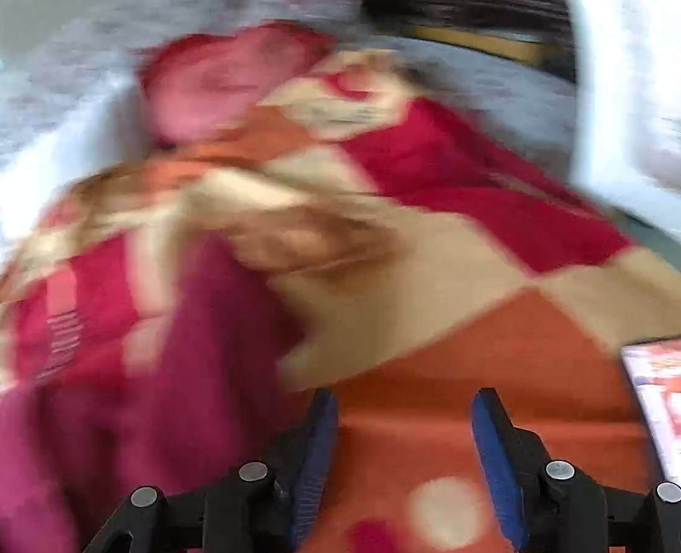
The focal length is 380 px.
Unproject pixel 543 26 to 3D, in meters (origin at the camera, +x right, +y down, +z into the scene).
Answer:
(0.368, -0.505, 0.545)

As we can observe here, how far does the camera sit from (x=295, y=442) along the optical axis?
9.0 centimetres

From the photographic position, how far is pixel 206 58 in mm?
674

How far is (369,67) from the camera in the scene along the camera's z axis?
51.5 centimetres

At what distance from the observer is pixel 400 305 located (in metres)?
0.232

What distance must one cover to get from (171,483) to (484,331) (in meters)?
0.190

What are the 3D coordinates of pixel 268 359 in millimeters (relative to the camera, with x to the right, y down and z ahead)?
(-41, 46, 209)

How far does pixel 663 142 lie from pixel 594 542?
0.334 m

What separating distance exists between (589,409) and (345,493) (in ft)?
0.444

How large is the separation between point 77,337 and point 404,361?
0.330 meters

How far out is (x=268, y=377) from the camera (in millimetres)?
202

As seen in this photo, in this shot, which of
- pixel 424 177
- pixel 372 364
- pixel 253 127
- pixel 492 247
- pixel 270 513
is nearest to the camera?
pixel 270 513

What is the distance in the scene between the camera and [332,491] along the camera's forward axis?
0.179 metres

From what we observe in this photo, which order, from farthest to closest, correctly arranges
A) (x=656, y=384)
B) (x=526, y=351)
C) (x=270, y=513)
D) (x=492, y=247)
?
(x=492, y=247) > (x=526, y=351) > (x=656, y=384) > (x=270, y=513)

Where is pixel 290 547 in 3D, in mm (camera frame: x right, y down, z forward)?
(-12, 55, 63)

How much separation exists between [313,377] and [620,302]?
0.197m

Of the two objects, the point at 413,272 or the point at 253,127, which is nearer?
the point at 413,272

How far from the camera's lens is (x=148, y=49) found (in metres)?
0.660

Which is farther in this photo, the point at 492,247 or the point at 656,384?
the point at 492,247

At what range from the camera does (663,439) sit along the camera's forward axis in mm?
119

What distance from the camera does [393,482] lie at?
0.173 metres

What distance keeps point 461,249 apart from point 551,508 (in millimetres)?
203

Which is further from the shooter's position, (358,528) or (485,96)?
(485,96)
